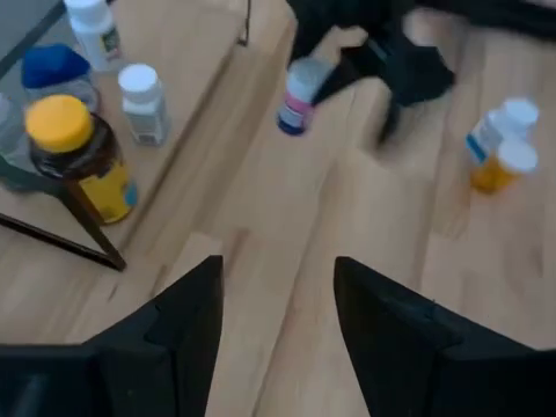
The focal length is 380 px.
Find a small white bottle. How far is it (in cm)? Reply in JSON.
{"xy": [144, 100], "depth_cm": 38.6}
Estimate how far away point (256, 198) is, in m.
0.473
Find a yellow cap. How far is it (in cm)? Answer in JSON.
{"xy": [58, 117], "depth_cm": 29.1}
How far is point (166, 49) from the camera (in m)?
0.520
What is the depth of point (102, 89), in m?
0.479
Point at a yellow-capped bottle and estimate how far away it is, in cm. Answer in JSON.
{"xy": [77, 154], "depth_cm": 30.4}
